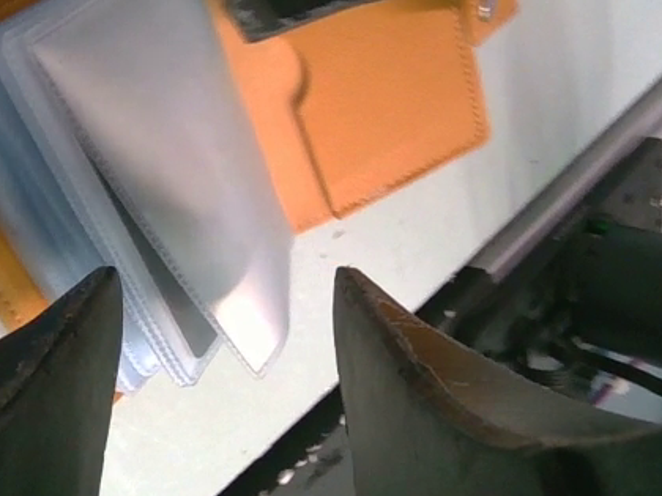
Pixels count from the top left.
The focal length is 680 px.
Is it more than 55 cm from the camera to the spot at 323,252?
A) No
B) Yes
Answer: A
